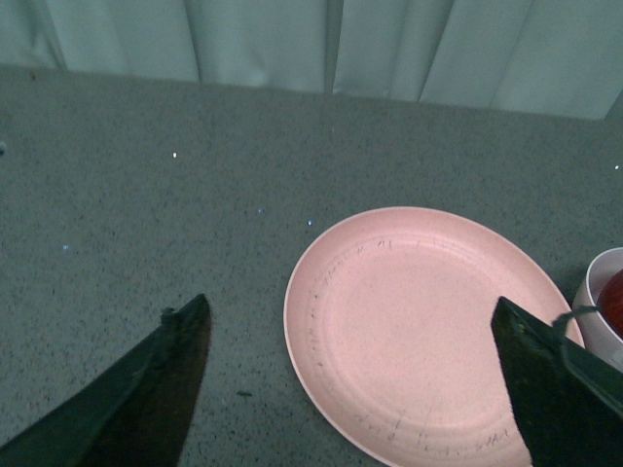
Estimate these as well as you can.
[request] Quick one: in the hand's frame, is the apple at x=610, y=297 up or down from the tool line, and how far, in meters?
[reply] 0.121 m down
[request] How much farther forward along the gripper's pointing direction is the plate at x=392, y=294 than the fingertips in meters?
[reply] About 0.186 m
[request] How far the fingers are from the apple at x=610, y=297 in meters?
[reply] About 0.297 m
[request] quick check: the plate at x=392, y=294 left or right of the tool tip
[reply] Right
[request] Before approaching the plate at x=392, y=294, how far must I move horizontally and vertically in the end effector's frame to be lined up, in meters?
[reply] 0.060 m right / 0.141 m down
